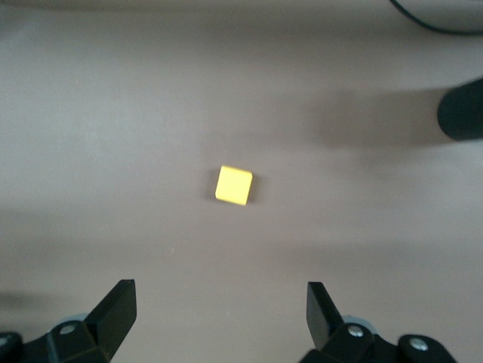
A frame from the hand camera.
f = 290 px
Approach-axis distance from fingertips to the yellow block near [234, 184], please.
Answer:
30 cm
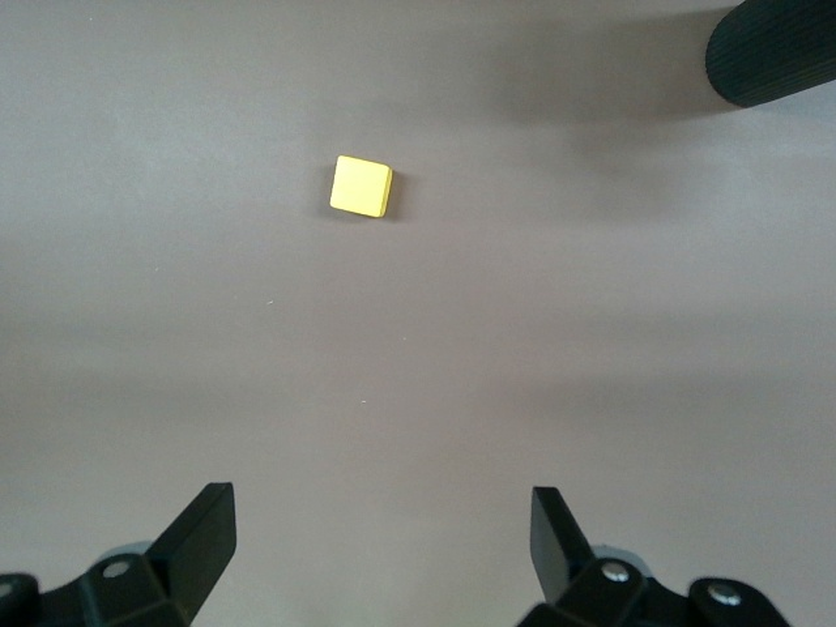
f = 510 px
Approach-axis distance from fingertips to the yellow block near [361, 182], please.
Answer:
34 cm
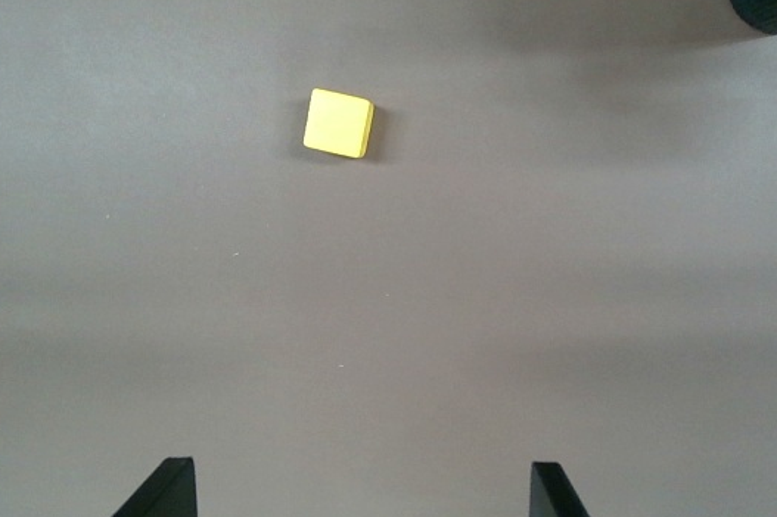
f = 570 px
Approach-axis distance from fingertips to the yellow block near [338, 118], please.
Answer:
34 cm
